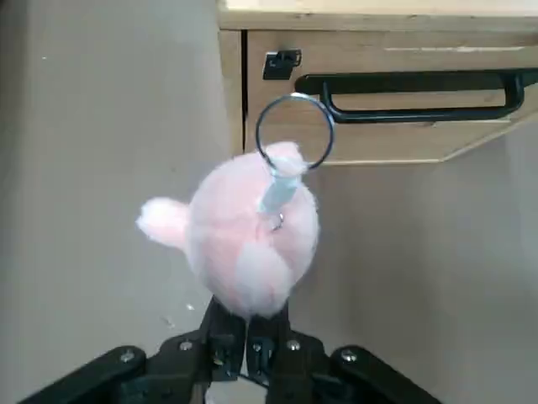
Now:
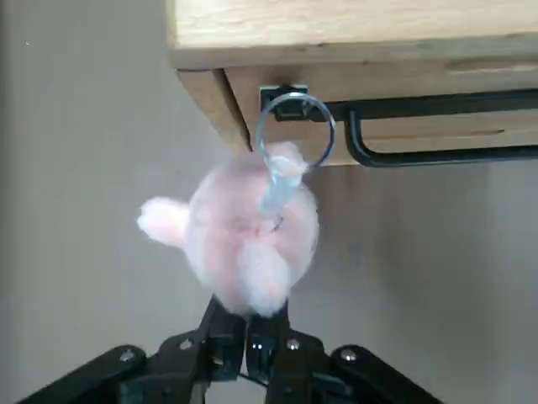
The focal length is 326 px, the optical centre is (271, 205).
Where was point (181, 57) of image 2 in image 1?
[226, 18]
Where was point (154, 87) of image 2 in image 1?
[155, 98]
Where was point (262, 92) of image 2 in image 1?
[267, 57]
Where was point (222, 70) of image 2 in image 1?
[246, 31]
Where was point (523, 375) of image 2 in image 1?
[474, 345]
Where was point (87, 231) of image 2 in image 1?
[86, 221]
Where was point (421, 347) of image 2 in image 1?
[388, 323]
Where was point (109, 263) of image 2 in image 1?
[105, 250]
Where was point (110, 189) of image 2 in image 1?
[110, 184]
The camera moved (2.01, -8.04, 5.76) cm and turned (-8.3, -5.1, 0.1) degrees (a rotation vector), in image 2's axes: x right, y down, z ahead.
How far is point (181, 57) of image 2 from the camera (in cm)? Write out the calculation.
Match in image 1: (226, 18)
Lens distortion: small
Without the rotation = (226, 18) rotated by (8.3, 5.1, -0.1) degrees = (252, -49)
Shift in y = -49 - 57 = -106 px
Pixels from centre = -49 - 205 = -254 px
Depth = (focal length * move down - pixels from centre * move ahead) / shift = (326 * (-8.04) - (-254) * 5.76) / (-106) = (-2621.04 - (-1463.04)) / (-106) = -1158 / (-106) = 10.9 cm
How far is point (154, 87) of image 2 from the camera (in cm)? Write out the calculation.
Match in image 1: (155, 98)
Lens distortion: small
Without the rotation = (155, 98) rotated by (8.3, 5.1, -0.1) degrees = (181, 47)
Shift in y = 47 - 87 = -40 px
Pixels from centre = 47 - 205 = -158 px
Depth = (focal length * move down - pixels from centre * move ahead) / shift = (326 * (-8.04) - (-158) * 5.76) / (-40) = (-2621.04 - (-910.08)) / (-40) = -1710.96 / (-40) = 42.8 cm
